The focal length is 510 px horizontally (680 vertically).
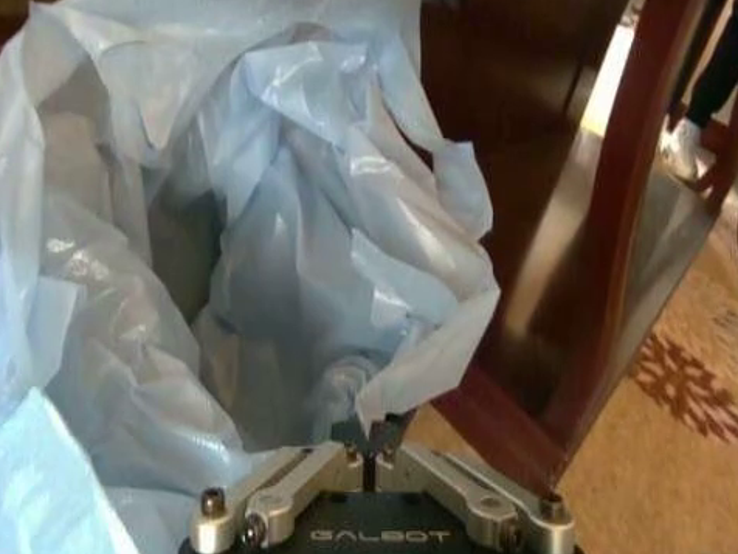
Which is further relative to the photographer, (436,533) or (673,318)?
(673,318)

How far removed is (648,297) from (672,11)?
59.1cm

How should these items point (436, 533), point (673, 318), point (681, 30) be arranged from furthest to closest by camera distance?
1. point (673, 318)
2. point (681, 30)
3. point (436, 533)

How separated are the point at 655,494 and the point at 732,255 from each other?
1.012 metres

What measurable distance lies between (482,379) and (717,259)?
1100 millimetres

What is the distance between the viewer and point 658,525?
0.654 meters

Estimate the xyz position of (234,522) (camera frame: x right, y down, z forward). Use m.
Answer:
(-0.034, 0.047, 0.127)

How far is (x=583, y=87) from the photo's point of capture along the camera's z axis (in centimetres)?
141.2

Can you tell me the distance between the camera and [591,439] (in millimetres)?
726

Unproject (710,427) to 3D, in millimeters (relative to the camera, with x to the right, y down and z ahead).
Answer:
(548, 181, 843)

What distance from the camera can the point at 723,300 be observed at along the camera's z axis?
1218 millimetres

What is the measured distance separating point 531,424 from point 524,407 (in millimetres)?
16

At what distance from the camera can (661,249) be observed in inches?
44.67

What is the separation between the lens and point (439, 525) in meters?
0.134

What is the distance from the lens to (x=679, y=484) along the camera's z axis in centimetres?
72.2

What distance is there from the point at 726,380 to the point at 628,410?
11.83 inches

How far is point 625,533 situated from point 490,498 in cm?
59.4

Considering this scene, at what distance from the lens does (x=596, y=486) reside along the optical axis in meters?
0.667

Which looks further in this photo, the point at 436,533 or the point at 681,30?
the point at 681,30

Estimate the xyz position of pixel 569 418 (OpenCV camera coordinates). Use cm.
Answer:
(22.1, 11.7, 57.4)

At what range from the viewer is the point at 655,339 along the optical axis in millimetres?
995

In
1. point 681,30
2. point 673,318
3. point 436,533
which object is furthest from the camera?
point 673,318
